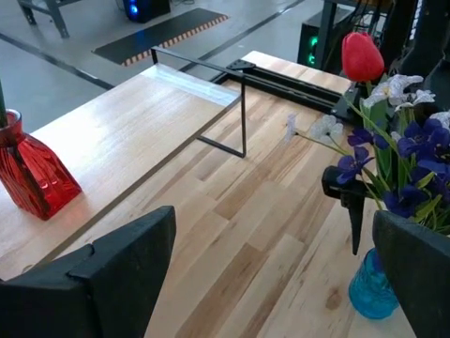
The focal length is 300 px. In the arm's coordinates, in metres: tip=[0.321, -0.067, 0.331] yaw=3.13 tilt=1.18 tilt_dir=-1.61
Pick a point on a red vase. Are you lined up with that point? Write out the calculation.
Red vase: pixel (41, 186)
Where the gripper would land, going straight down: below the picture
Error right in the picture ≈ -0.220 m
Error up in the picture ≈ 0.153 m
Picture right, in the arm's axes = (cos(yaw), sin(yaw)) = (cos(3.13), sin(3.13)) = (-1.000, 0.012)
Picture up, in the arm's axes = (-sin(yaw), cos(yaw)) = (-0.012, -1.000)
Move = error right · picture right + error up · picture up = -0.220 · (-1.000, 0.012) + 0.153 · (-0.012, -1.000) = (0.218, -0.156) m
Goal = tip + move = (0.321, -0.067) + (0.218, -0.156) = (0.539, -0.223) m
Length of the move = √(0.218² + (-0.156)²) = 0.268 m
Lined up (within 0.02 m)? 0.268 ≥ 0.02, so no
